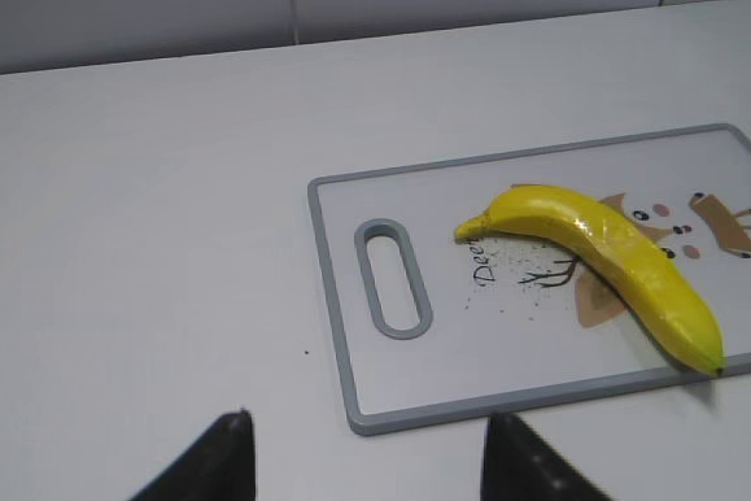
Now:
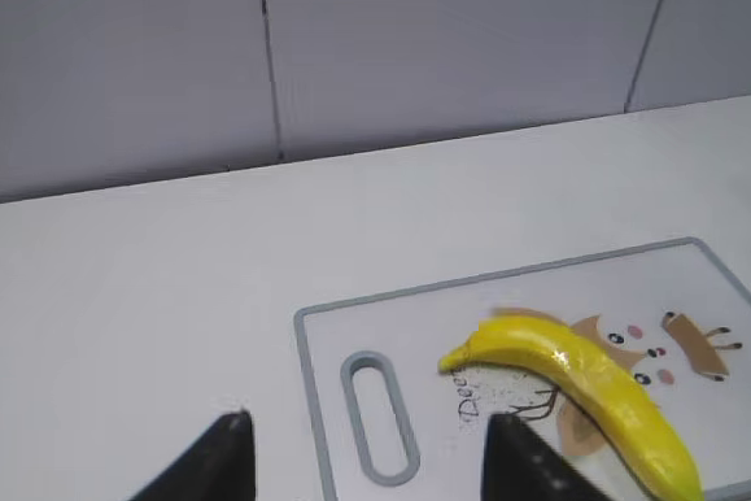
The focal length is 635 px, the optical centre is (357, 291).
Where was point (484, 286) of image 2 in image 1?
[506, 163]
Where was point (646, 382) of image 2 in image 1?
[670, 256]
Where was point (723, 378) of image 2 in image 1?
[750, 255]
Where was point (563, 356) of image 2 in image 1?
[585, 223]
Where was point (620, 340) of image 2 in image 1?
[645, 217]
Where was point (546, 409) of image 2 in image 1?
[564, 277]
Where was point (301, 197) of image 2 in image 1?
[319, 76]
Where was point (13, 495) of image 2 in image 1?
[19, 335]
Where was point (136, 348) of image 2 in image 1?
[146, 209]
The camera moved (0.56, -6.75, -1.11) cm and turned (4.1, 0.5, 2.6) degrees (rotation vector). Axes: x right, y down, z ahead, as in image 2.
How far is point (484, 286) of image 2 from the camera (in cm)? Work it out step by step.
In image 1: (506, 163)
Lens distortion: small
Corrected for the turn = (506, 163) rotated by (-4.1, -0.5, -2.6) degrees = (494, 204)
Disparity in y = 204 - 286 = -82 px
Pixels from centre = 204 - 291 = -87 px
Depth = (focal length * move down - pixels from centre * move ahead) / disparity = (635 * (-6.75) - (-87) * (-1.11)) / (-82) = (-4286.25 - 96.57) / (-82) = -4382.82 / (-82) = 53.4 cm
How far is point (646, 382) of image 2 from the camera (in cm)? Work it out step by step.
In image 1: (670, 256)
Lens distortion: small
Corrected for the turn = (670, 256) rotated by (-4.1, -0.5, -2.6) degrees = (662, 288)
Disparity in y = 288 - 382 = -94 px
Pixels from centre = 288 - 291 = -3 px
Depth = (focal length * move down - pixels from centre * move ahead) / disparity = (635 * (-6.75) - (-3) * (-1.11)) / (-94) = (-4286.25 - 3.33) / (-94) = -4289.58 / (-94) = 45.6 cm
